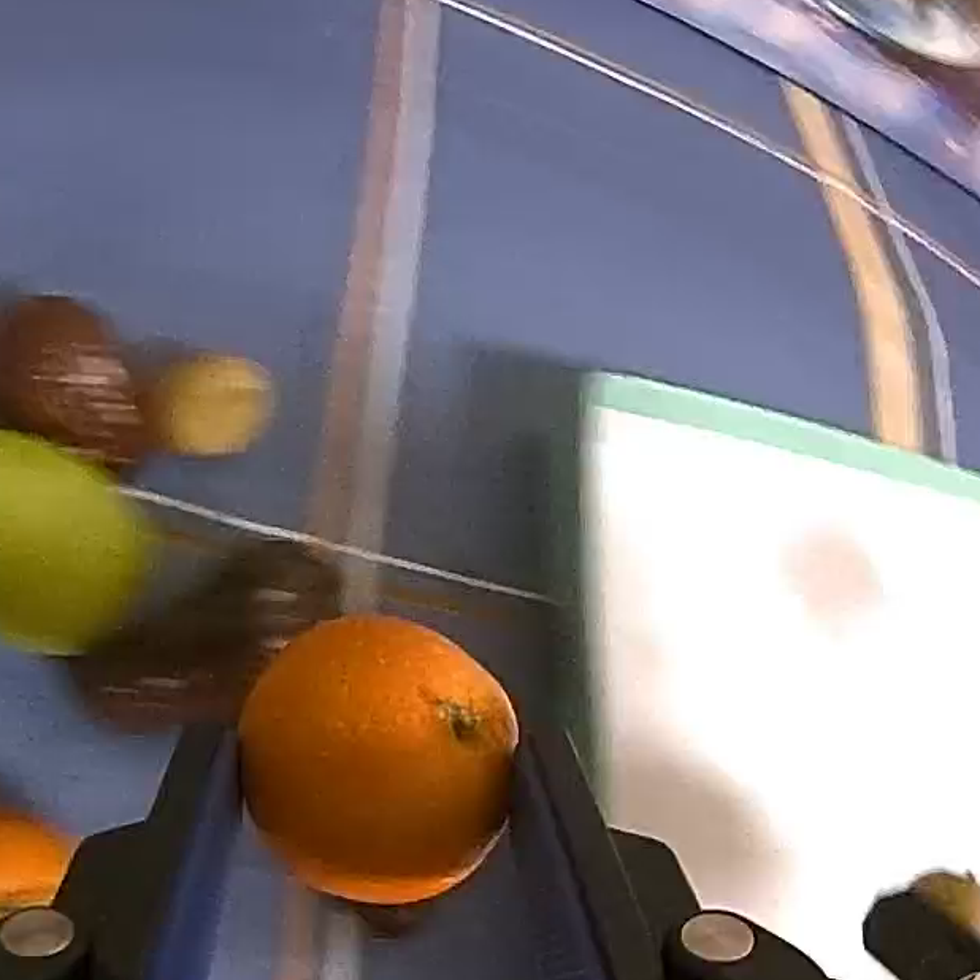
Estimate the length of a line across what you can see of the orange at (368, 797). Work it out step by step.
True size ≈ 3.5 cm
Endpoints: (355, 900), (393, 618)
Apparent size = √((393 - 355)² + (900 - 618)²) = 285 px
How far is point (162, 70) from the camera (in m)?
0.27
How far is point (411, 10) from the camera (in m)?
0.32
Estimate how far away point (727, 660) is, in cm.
25.6
